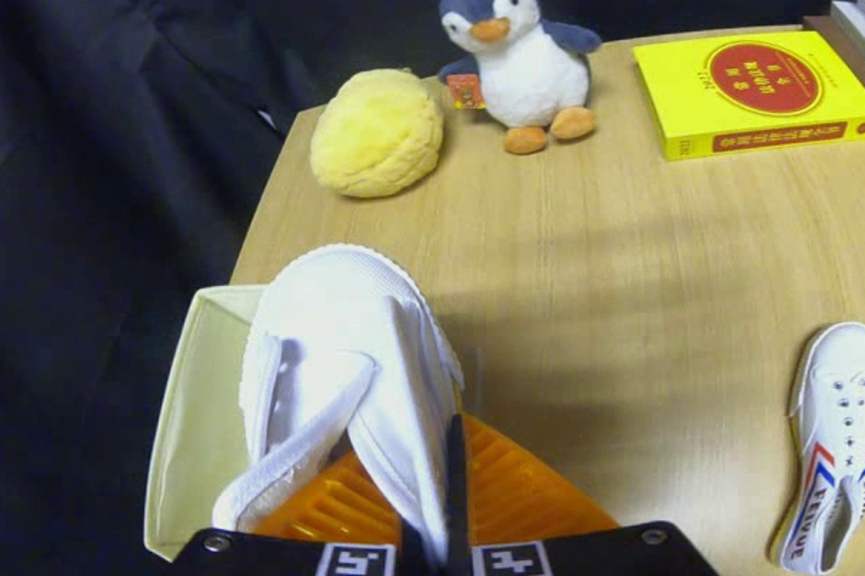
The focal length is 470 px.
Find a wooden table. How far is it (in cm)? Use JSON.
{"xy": [676, 282], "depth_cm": 36.9}
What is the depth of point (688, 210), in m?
0.40
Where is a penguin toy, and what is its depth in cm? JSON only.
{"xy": [518, 60], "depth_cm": 44.9}
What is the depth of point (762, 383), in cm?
28.7
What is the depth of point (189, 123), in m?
0.89
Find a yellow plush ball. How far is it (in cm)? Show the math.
Location: (378, 132)
Opposite edges: (319, 120), (442, 147)
Apparent span = √((442 − 319)² + (147 − 120)²) = 126 px
Real span ≈ 14.3 cm
Distance = focal length × real span / apparent span = 470 × 14.3 / 126 = 53.3 cm
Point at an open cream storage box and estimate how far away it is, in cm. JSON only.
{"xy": [205, 409], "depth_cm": 33.2}
